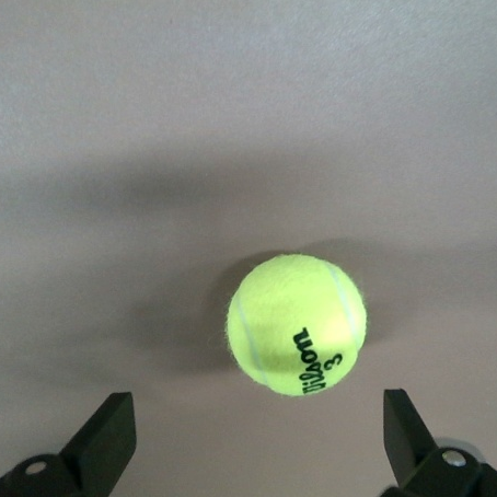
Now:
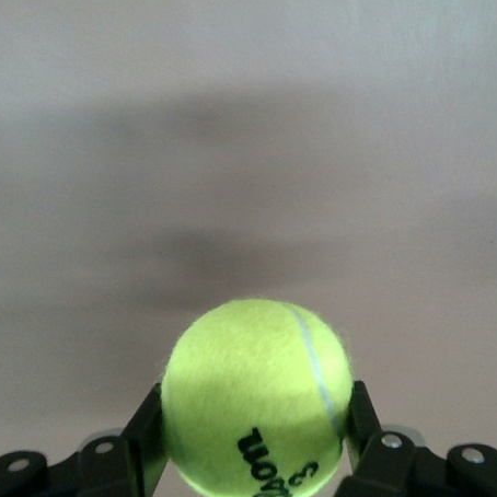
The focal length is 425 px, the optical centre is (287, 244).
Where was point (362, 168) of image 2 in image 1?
[296, 10]
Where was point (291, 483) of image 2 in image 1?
moved
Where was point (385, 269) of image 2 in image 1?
[349, 170]
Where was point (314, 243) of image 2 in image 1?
[243, 138]
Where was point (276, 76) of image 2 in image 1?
out of view
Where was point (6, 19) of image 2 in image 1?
out of view
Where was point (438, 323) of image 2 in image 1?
[433, 247]
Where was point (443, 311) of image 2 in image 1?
[439, 227]
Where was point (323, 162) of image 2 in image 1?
[238, 7]
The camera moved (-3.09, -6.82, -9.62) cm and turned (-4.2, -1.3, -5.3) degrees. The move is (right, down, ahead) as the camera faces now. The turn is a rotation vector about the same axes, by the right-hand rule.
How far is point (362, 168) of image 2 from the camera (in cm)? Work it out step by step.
Same point in image 1: (296, 10)
Lens distortion: small
Without the rotation = (296, 10) rotated by (4.2, 1.3, 5.3) degrees = (330, -30)
Disparity in y = -30 - 168 = -198 px
Pixels from centre = -30 - 244 = -274 px
Depth = (focal length × move down - pixels from centre × move ahead) / disparity = (425 × (-6.82) - (-274) × (-9.62)) / (-198) = (-2898.5 - 2635.88) / (-198) = -5534.38 / (-198) = 28.0 cm
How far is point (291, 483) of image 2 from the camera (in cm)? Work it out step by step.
Same point in image 1: it moved, so can't triangulate
Estimated depth ≈ 12.6 cm
